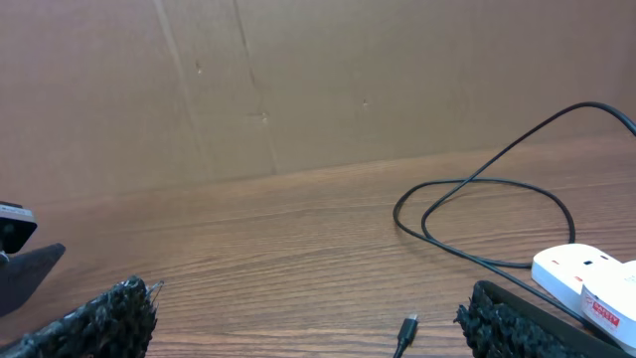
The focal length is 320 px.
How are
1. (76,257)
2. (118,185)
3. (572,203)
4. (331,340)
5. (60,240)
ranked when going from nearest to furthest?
(331,340), (572,203), (76,257), (60,240), (118,185)

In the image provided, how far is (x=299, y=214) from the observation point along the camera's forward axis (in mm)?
502

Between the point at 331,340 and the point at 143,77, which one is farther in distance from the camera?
the point at 143,77

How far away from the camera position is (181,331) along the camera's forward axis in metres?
0.335

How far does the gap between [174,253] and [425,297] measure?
0.352 m

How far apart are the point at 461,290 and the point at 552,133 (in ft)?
1.402

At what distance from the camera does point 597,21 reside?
19.61 inches

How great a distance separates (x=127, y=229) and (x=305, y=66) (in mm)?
427

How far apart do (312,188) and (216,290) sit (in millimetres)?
252

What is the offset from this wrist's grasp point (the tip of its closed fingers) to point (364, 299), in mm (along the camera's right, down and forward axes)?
(50, 90, 234)

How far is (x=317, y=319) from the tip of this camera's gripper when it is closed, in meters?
0.247

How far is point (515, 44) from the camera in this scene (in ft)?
1.716

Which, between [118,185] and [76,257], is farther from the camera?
[118,185]

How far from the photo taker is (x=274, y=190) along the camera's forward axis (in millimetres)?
596

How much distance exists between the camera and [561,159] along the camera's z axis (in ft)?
1.660

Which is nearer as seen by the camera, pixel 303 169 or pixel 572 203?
pixel 572 203

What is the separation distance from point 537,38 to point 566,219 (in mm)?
312

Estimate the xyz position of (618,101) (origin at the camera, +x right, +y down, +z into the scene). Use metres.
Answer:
(0.514, -0.128, 0.543)

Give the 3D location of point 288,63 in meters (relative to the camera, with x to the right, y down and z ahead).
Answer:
(-0.047, -0.203, 0.575)

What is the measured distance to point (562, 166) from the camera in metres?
0.487

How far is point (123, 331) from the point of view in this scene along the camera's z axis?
0.079m

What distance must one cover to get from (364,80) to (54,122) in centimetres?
64.3

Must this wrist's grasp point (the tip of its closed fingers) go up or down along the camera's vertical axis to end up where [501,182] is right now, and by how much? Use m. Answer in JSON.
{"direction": "up", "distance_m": 0.027}

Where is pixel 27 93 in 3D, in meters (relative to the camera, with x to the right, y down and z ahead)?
(-0.583, -0.169, 0.648)

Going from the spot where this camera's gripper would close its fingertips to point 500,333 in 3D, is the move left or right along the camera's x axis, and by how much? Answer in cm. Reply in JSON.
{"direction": "right", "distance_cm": 4.7}

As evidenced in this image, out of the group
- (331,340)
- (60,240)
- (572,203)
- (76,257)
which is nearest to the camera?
(331,340)

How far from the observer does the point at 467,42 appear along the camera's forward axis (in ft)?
1.738
